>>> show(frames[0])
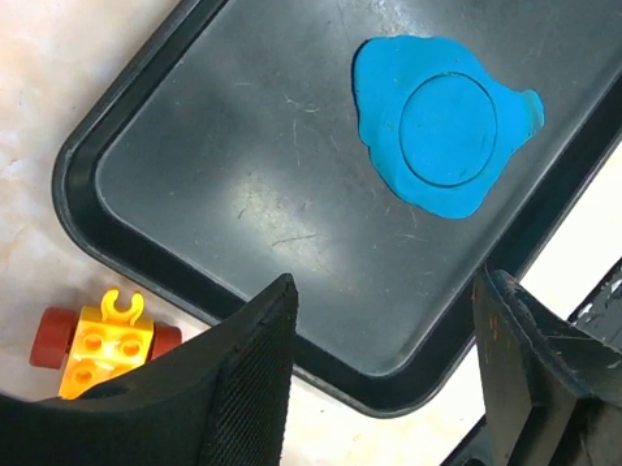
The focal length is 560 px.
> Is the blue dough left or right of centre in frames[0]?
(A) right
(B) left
A
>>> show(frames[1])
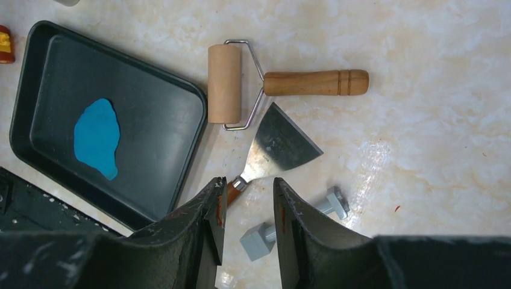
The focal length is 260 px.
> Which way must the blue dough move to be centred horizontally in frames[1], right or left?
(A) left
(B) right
B
